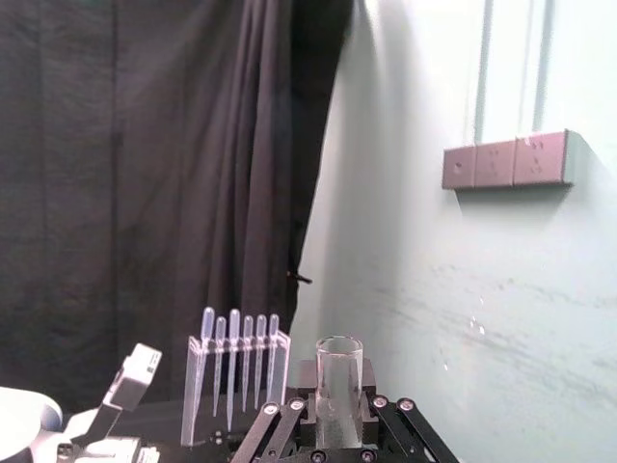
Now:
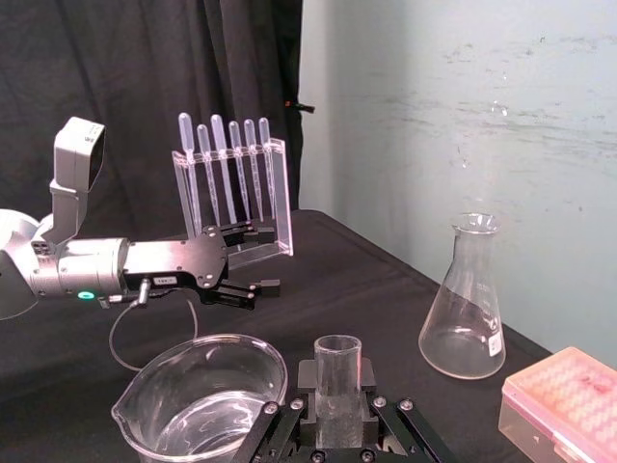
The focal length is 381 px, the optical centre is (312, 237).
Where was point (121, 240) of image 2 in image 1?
[137, 441]
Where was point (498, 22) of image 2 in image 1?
[476, 257]
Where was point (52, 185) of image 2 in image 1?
[104, 402]
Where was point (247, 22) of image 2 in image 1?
[269, 215]
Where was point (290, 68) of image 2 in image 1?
[296, 246]
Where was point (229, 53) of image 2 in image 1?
[249, 236]
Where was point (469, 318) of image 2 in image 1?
out of view
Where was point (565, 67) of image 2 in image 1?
[530, 307]
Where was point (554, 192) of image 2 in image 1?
[529, 415]
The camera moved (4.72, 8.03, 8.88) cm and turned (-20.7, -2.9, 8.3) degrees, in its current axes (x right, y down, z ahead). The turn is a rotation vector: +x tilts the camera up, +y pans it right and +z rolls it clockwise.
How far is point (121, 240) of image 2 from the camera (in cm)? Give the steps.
Same point in image 1: (137, 441)
Lens distortion: small
Corrected for the turn = (137, 441) rotated by (20.7, 2.9, -8.3) degrees = (197, 303)
Parallax in x = 197 - 121 = 76 px
Pixels from centre = 197 - 312 = -115 px
Depth = (focal length × move right - pixels from centre × move ahead) / parallax = (381 × 4.72 - (-115) × 8.88) / 76 = (1798.32 - (-1021.2)) / 76 = 2819.52 / 76 = 37.1 cm
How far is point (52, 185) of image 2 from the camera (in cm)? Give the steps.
Same point in image 1: (104, 402)
Lens distortion: small
Corrected for the turn = (104, 402) rotated by (20.7, 2.9, -8.3) degrees = (159, 277)
Parallax in x = 159 - 52 = 107 px
Pixels from centre = 159 - 312 = -153 px
Depth = (focal length × move right - pixels from centre × move ahead) / parallax = (381 × 4.72 - (-153) × 8.88) / 107 = (1798.32 - (-1358.64)) / 107 = 3156.96 / 107 = 29.5 cm
